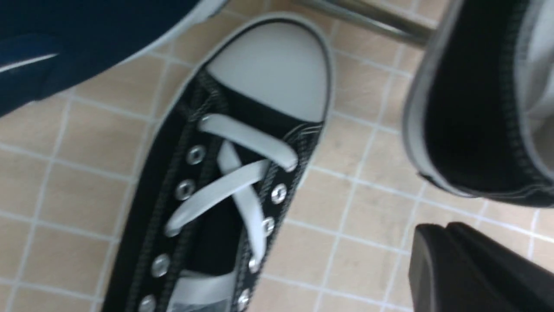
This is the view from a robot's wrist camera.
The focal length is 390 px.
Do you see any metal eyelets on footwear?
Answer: Yes, on the sneaker.
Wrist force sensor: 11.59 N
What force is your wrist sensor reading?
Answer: My wrist force sensor reads 11.59 N.
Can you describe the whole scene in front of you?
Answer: I'm looking down at a beige tiled floor with a black and white lace-up sneaker on it. A dark blue item with a pale edge is at the top left, and a black item with a pale edge is at the upper right. Part of a metal rod runs along the top, and a blurry dark shape pokes in at the lower right.
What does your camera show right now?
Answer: A black sneaker with a white toe cap and white laces is on a tiled floor, with other dark objects partly in view around it.
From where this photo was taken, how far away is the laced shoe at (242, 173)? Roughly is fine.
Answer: The depth is 19 cm.
